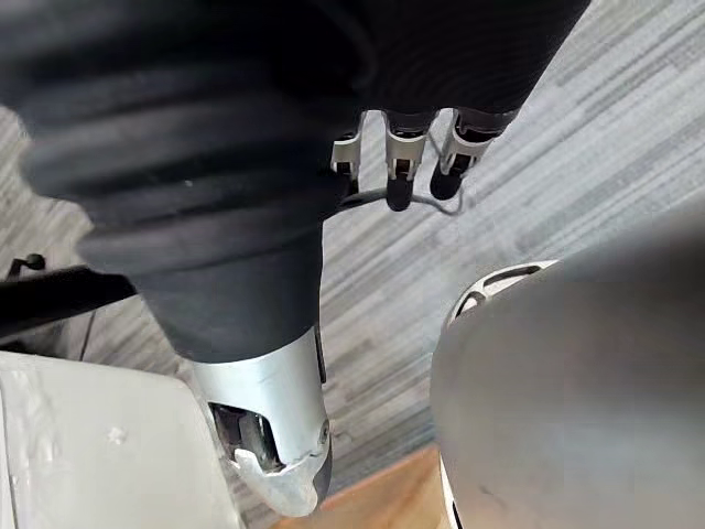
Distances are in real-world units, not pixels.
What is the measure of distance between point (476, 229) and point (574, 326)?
55.8 cm

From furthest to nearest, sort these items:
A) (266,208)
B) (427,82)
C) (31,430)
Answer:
(31,430) → (427,82) → (266,208)

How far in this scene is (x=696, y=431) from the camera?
6.2 cm

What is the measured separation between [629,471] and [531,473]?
0.083 feet

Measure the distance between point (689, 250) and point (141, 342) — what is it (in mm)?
1190

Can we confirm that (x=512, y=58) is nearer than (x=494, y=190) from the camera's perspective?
Yes

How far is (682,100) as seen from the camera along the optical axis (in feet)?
1.623

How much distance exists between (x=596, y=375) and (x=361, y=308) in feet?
1.998

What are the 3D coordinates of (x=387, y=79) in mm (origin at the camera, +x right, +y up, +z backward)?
(9, 41, -68)

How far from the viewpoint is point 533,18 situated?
0.056 meters

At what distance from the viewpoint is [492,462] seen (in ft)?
0.334

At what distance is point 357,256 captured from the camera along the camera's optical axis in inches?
28.07

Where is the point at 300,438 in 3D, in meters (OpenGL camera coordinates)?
(-0.009, -0.031, -0.064)

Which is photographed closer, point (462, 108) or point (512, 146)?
point (462, 108)

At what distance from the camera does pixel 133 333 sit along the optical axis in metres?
1.040

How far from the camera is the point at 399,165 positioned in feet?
0.501

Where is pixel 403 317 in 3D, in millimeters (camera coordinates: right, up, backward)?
(113, -79, -639)

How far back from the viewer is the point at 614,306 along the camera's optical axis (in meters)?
0.080

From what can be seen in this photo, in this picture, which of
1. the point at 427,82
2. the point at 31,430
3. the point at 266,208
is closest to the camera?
the point at 266,208

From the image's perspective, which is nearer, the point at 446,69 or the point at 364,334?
the point at 446,69

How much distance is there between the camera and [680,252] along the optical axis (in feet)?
0.236

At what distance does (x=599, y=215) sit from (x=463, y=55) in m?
0.595

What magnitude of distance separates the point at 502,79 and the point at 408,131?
55mm
